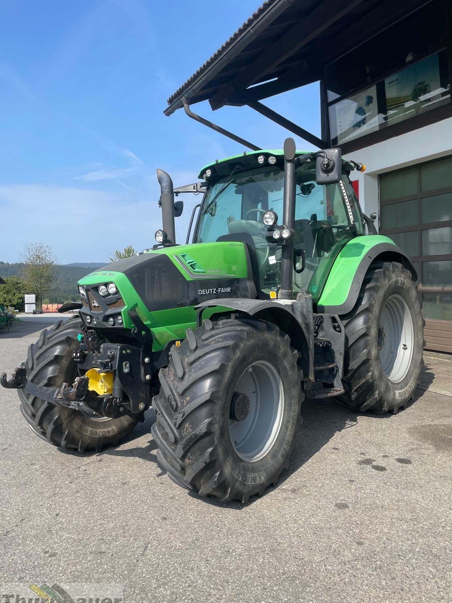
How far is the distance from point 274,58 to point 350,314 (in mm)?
4543

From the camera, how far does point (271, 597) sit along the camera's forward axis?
182 cm

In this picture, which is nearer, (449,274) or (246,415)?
(246,415)

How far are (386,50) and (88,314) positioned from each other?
6776mm

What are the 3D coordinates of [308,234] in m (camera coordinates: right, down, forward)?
(0.71, -0.58, 3.91)

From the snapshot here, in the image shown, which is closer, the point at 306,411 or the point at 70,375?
the point at 70,375

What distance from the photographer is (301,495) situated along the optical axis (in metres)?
2.66

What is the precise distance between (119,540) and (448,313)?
6188 millimetres

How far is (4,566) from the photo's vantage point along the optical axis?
2078 millimetres

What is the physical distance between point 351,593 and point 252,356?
1.26 meters

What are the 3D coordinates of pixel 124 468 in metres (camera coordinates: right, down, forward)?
(-0.71, 1.17, 3.15)

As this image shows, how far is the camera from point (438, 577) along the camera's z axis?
1892mm

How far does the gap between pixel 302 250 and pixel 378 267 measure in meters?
0.90

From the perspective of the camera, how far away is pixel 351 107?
7941 millimetres

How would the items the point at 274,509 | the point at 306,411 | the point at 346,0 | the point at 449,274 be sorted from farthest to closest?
1. the point at 449,274
2. the point at 346,0
3. the point at 306,411
4. the point at 274,509

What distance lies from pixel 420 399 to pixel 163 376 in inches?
123

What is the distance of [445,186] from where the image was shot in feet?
22.2

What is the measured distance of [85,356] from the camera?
3.19 meters

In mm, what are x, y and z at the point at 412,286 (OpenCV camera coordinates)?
(1866, -153, 4508)

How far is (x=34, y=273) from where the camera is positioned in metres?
46.0

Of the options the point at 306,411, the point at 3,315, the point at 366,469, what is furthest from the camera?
the point at 3,315

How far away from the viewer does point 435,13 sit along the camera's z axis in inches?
252

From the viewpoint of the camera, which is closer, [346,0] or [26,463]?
[26,463]
